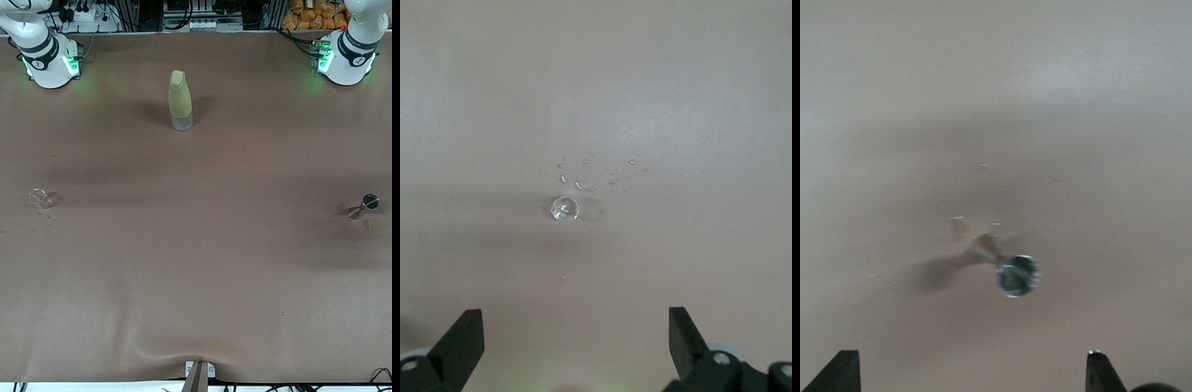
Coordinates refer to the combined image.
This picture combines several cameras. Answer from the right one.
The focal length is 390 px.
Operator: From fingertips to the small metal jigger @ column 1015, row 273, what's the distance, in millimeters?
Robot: 264 mm
